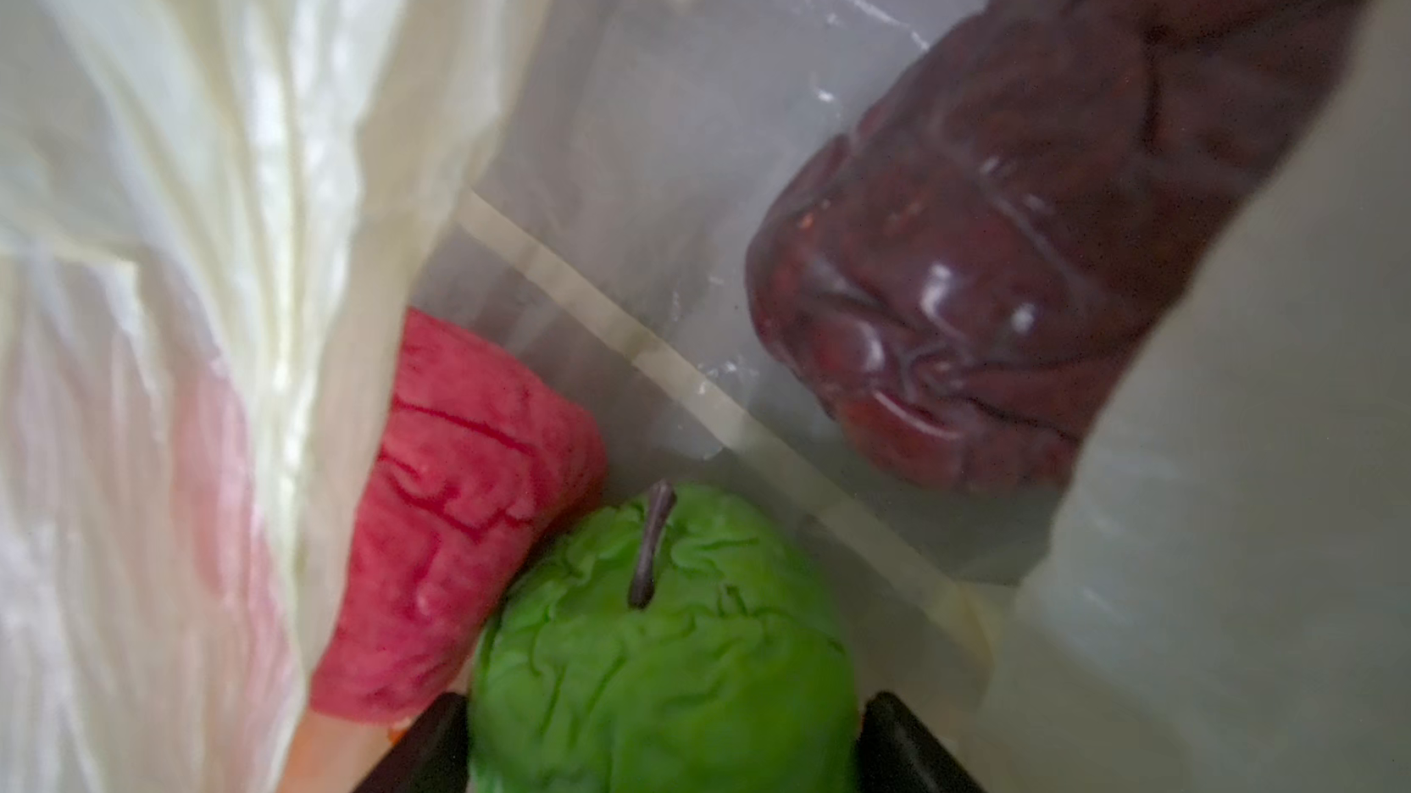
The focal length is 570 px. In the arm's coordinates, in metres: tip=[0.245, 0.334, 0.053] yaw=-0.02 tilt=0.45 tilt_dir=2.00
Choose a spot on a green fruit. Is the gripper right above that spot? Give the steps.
Green fruit: at (663, 726)
Going straight down, the gripper lands at: (686, 717)
Gap right in the image ≈ 0.001 m
Gap up in the image ≈ 0.010 m
Image right, in the arm's axes = (cos(yaw), sin(yaw)) = (cos(-0.02), sin(-0.02)) = (1.000, -0.020)
Image up, in the arm's axes = (-sin(yaw), cos(yaw)) = (0.020, 1.000)
Move = gap right × image right + gap up × image up = 0.001 × (1.000, -0.020) + 0.010 × (0.020, 1.000) = (0.001, 0.010) m
Target = tip + move = (0.245, 0.334) + (0.001, 0.010) = (0.246, 0.344) m
Distance to move = √(0.001² + 0.010²) = 0.010 m
Lined up (within 0.02 m)? 0.010 < 0.02, so yes
